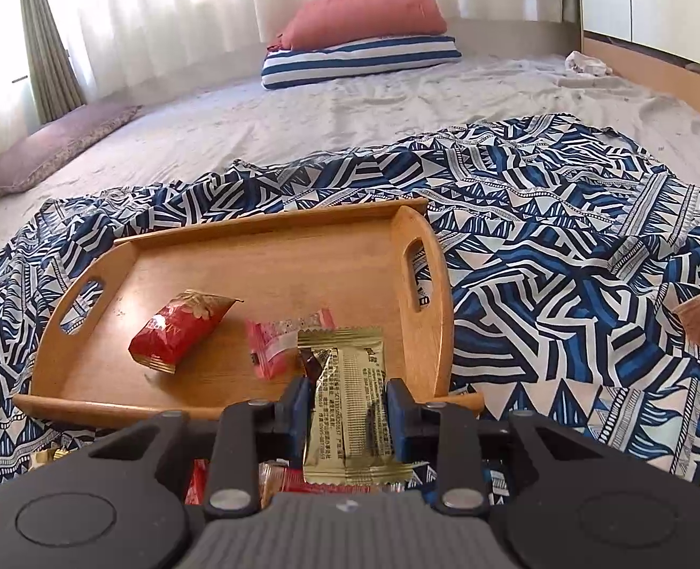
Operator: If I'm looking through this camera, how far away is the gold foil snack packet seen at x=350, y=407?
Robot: 13.5 cm
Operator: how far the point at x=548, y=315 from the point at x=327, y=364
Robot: 20.9 cm
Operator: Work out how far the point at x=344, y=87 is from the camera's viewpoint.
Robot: 96.9 cm
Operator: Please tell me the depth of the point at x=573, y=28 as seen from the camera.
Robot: 123.6 cm
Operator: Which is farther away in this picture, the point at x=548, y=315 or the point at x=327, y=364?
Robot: The point at x=548, y=315
